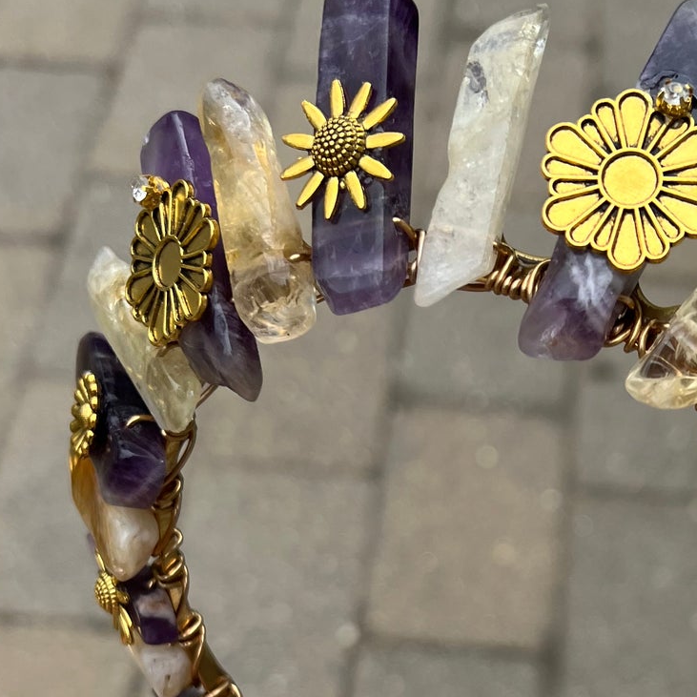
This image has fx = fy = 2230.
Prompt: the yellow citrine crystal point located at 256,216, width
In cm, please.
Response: 1.2 cm

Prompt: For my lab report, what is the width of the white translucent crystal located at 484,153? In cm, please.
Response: 1.1 cm

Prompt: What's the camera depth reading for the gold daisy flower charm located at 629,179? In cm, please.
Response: 33.0 cm

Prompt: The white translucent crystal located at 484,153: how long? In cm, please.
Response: 4.7 cm

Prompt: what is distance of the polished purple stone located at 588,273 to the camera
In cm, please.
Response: 33.4 cm

